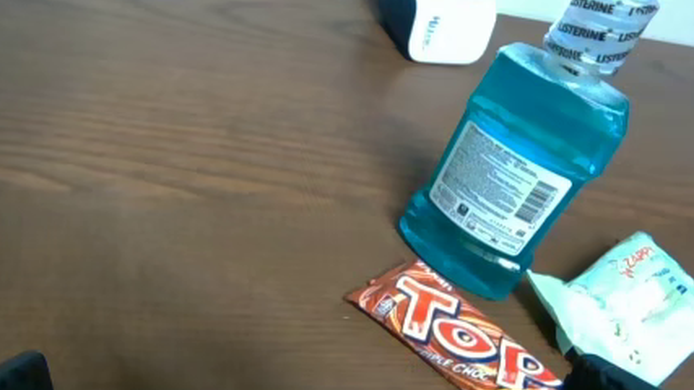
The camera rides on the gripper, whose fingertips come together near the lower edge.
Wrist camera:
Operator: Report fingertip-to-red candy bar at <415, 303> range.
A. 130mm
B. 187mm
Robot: B
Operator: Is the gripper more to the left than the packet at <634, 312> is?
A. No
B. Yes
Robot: B
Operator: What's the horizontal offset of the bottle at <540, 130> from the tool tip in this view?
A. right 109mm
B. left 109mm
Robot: A
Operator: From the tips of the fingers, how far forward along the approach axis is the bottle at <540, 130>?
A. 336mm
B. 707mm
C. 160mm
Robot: C
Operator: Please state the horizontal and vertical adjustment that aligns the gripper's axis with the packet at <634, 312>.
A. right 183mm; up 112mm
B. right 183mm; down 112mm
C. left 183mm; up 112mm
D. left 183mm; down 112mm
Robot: B
